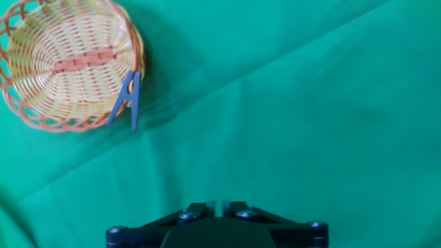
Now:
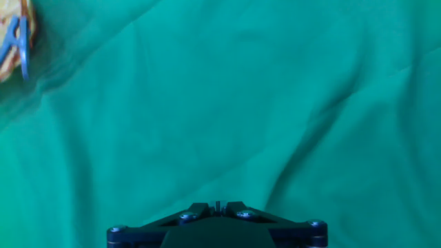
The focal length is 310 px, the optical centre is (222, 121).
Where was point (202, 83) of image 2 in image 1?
[307, 154]
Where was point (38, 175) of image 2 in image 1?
[133, 198]
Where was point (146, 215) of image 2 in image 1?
out of view
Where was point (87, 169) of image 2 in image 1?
[178, 205]
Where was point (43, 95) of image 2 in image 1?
[145, 131]
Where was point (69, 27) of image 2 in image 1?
[176, 71]
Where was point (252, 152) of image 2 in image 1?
[352, 237]
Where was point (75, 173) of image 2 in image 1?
[166, 206]
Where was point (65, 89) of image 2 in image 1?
[165, 129]
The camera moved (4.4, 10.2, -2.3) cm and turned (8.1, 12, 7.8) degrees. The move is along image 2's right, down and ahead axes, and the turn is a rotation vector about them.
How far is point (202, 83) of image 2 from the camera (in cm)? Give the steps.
Match in image 1: (307, 154)
Lens distortion: small
Corrected for the turn = (307, 154) rotated by (-8.1, -12, -7.8) degrees = (248, 190)
Parallax in y = 190 − 83 = 107 px
Pixels from centre = 190 − 121 = 69 px
Depth = (focal length × move down − pixels from centre × move ahead) ÷ parallax = (310 × 10.2 − 69 × (-2.3)) ÷ 107 = (3162 − (-158.7)) ÷ 107 = 3320.7 ÷ 107 = 31.0 cm
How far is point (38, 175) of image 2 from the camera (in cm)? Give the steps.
Match in image 1: (133, 198)
Lens distortion: small
Corrected for the turn = (133, 198) rotated by (-8.1, -12, -7.8) degrees = (67, 274)
Parallax in y = 274 − 175 = 99 px
Pixels from centre = 274 − 121 = 153 px
Depth = (focal length × move down − pixels from centre × move ahead) ÷ parallax = (310 × 10.2 − 153 × (-2.3)) ÷ 99 = (3162 − (-351.9)) ÷ 99 = 3513.9 ÷ 99 = 35.5 cm
